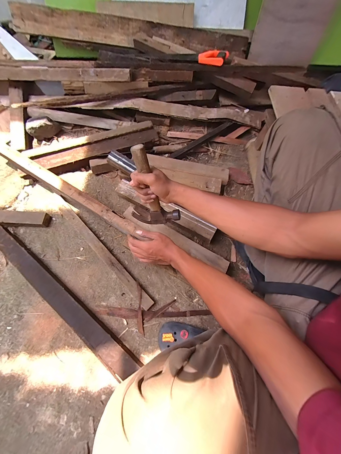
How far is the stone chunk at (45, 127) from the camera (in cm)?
80.3
